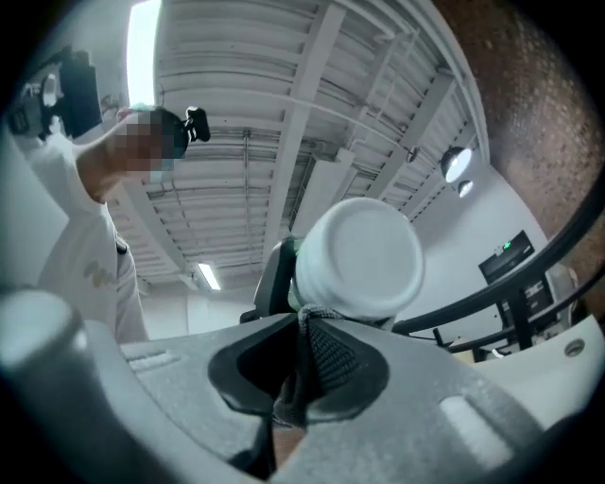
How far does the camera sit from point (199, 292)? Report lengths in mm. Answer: It's 3198 mm away.
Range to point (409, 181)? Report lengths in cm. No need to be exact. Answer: Approximately 278 cm.
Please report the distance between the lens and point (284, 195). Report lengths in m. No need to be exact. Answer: Depth: 1.79 m.
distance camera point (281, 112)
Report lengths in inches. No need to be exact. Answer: Roughly 47 in.
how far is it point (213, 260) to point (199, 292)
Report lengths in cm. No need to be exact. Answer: Just about 120 cm.
